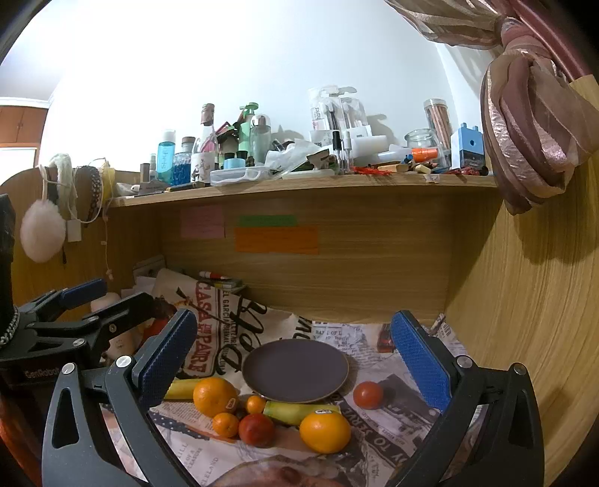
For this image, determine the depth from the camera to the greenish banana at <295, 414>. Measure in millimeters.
It's about 258 mm away.
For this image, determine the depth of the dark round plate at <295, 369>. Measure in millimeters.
It's about 395 mm away.
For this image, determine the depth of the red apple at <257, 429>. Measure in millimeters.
It's about 220 mm away.
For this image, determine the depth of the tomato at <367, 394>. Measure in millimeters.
It's about 281 mm away.
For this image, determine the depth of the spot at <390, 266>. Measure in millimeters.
It's about 483 mm away.
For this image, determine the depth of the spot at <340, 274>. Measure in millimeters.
It's about 516 mm away.
